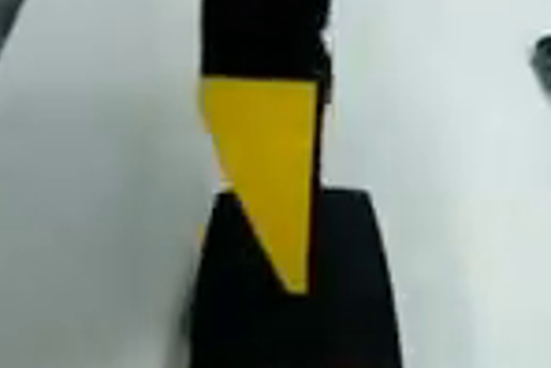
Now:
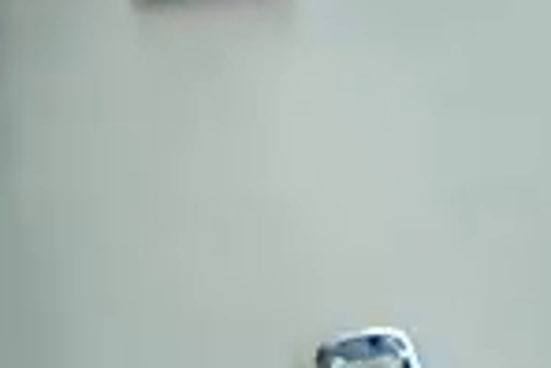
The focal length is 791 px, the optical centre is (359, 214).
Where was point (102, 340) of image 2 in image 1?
out of view
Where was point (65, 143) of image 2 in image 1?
out of view
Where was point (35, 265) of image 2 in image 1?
out of view
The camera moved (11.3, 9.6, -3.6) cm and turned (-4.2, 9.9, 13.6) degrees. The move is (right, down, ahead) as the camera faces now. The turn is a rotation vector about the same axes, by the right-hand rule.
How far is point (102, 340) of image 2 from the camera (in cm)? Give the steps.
Same point in image 1: out of view, so can't triangulate
Depth by eye ≈ 18.2 cm
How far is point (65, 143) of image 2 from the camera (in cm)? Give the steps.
Same point in image 1: out of view, so can't triangulate
Depth by eye ≈ 21.6 cm
